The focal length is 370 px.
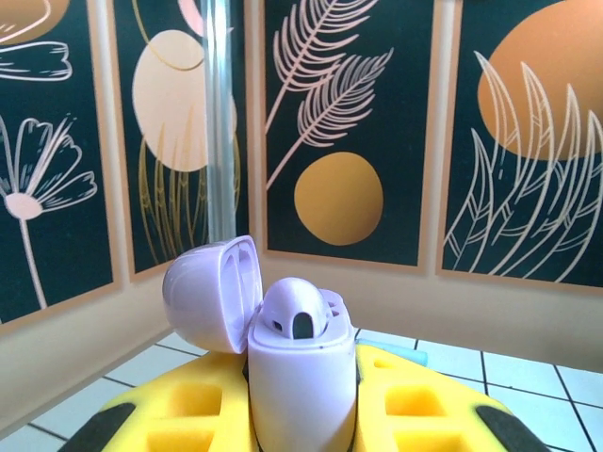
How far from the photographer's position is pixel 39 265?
1.537 feet

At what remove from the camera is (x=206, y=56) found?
0.735m

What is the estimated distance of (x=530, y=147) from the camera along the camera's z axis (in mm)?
580

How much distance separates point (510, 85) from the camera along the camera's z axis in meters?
0.575

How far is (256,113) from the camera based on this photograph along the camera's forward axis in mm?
748

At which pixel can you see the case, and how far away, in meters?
(301, 386), 0.061 meters

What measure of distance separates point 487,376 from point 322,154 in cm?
45.6

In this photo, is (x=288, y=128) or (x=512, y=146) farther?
(x=288, y=128)

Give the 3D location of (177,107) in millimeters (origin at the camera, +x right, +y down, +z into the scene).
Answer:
(-223, -220, 678)

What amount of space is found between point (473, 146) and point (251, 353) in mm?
640

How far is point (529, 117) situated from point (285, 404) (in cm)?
65.8

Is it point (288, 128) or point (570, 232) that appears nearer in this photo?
point (570, 232)

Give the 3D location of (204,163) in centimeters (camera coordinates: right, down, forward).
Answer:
(-19.5, -13.4, 76.8)

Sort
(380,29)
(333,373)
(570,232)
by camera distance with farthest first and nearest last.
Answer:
(380,29), (570,232), (333,373)

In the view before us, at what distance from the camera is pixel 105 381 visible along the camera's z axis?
0.507 metres

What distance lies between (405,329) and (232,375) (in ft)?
2.259

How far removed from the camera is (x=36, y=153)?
0.455 m

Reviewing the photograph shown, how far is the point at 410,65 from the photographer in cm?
62.4
